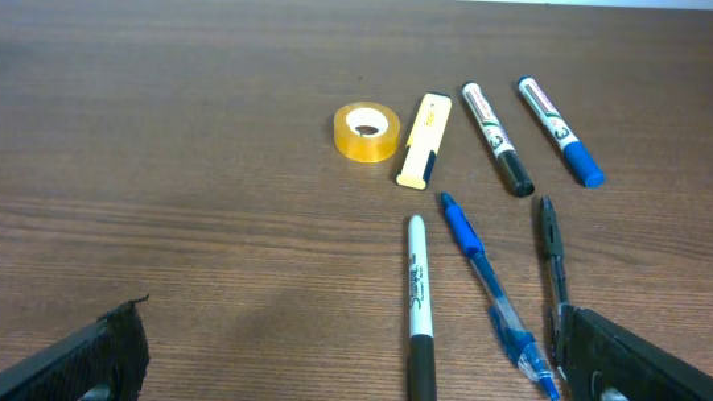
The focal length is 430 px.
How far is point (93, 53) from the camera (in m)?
0.450
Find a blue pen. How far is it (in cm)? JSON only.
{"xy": [520, 344], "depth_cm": 22.6}
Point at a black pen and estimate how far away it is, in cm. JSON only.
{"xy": [552, 242], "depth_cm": 27.5}
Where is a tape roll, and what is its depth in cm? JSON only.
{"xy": [367, 125], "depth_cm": 36.0}
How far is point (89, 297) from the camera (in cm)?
24.8
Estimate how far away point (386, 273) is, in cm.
26.6
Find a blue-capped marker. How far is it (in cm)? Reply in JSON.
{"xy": [581, 162], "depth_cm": 32.8}
